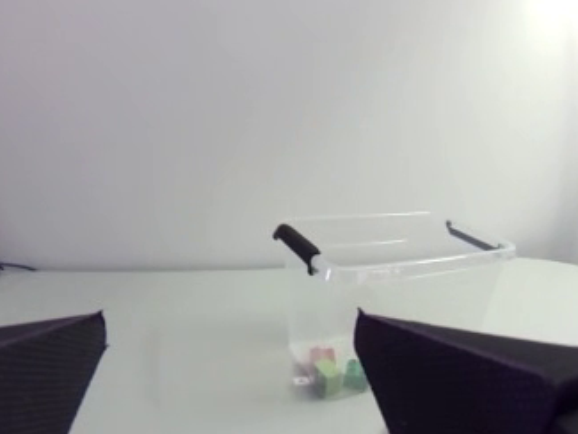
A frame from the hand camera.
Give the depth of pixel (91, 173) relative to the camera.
It's 70.4 cm away.
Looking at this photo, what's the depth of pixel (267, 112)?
Around 75.6 cm.
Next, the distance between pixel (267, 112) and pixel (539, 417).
Looks like 75.0 cm.
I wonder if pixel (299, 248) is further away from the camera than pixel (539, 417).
Yes
